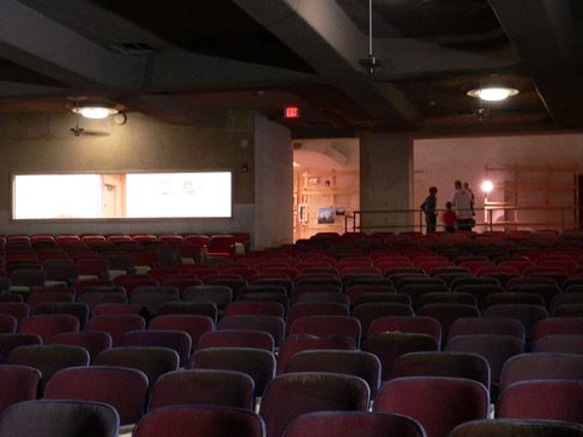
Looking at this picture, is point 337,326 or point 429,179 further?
point 429,179

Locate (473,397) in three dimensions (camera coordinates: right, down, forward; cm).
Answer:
(77, 76, 370)

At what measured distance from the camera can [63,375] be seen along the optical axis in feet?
14.4

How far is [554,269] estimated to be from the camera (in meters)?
9.27

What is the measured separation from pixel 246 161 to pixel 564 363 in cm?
1426

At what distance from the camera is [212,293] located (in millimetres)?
8108

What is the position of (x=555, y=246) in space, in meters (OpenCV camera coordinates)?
(3.76, 0.40, 12.45)

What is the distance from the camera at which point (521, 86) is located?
610 inches

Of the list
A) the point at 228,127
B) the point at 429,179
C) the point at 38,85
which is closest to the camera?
the point at 38,85

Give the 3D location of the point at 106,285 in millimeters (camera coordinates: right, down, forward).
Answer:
(-1945, 702, 9294)

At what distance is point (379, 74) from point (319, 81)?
1042mm

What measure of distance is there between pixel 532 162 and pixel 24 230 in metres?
13.4

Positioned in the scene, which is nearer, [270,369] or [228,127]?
[270,369]

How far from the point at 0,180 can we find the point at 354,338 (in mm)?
14468

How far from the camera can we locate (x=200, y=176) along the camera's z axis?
1854cm

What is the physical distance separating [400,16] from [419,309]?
6.38 meters

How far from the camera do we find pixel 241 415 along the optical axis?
130 inches

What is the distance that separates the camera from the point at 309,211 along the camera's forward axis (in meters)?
27.2

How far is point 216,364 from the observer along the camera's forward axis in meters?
4.92

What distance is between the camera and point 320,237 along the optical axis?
16263 mm

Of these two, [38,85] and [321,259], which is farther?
[38,85]

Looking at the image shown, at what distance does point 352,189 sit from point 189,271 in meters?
17.0

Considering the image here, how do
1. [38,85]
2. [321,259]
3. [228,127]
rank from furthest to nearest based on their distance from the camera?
1. [228,127]
2. [38,85]
3. [321,259]
